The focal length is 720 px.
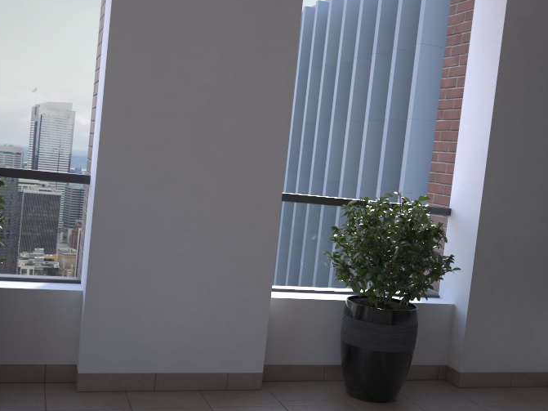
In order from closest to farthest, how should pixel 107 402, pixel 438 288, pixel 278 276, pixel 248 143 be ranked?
pixel 107 402 < pixel 248 143 < pixel 278 276 < pixel 438 288

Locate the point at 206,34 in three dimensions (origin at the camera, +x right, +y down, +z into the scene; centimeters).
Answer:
(-35, -89, 380)

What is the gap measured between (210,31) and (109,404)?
197cm

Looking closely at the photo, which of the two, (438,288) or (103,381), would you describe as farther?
(438,288)

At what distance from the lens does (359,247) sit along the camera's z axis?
13.0 ft

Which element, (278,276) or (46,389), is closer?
(46,389)

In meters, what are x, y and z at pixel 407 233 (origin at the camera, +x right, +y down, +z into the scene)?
(0.73, 0.15, 3.91)

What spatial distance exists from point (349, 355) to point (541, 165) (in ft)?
5.73

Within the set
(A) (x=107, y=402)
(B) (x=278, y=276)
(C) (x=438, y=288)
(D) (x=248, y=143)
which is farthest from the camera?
(C) (x=438, y=288)

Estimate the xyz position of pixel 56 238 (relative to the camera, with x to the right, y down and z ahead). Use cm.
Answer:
(-118, 18, 400)

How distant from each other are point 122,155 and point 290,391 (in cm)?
162

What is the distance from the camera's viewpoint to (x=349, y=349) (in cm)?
405

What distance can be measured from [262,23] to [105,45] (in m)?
0.83

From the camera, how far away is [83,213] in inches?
159

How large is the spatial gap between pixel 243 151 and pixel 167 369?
1.24 metres

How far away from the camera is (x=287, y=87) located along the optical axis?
156 inches

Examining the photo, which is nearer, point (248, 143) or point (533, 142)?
point (248, 143)

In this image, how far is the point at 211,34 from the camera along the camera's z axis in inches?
150

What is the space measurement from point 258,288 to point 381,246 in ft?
2.37

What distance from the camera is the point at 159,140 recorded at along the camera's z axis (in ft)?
12.4

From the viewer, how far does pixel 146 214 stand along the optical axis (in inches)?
149

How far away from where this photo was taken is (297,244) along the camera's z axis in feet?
14.6

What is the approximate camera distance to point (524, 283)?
459 centimetres
